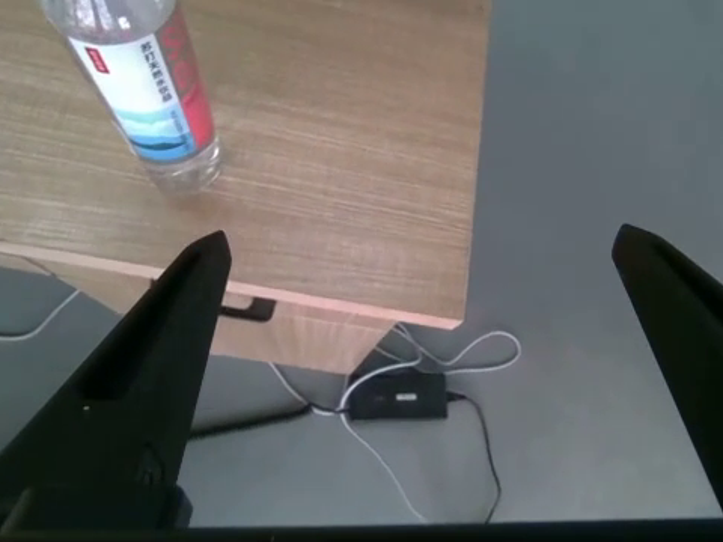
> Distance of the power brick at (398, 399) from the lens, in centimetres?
Somewhere near 106.9 centimetres.
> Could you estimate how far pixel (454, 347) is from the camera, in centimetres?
About 112.8 centimetres from the camera.
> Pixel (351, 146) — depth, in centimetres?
Roughly 39.3 centimetres from the viewpoint.
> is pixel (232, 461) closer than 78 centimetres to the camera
no
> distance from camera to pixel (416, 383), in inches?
42.6 inches, roughly.
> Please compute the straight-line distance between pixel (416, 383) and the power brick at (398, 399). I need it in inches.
~2.1 inches
